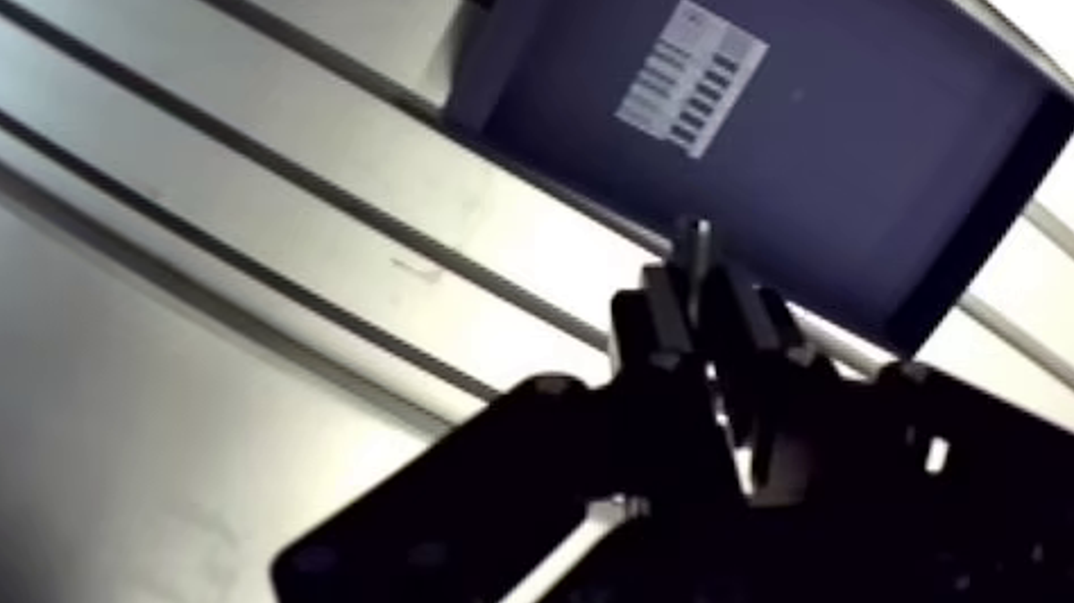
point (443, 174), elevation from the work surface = 0.000 m
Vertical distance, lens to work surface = 0.310 m
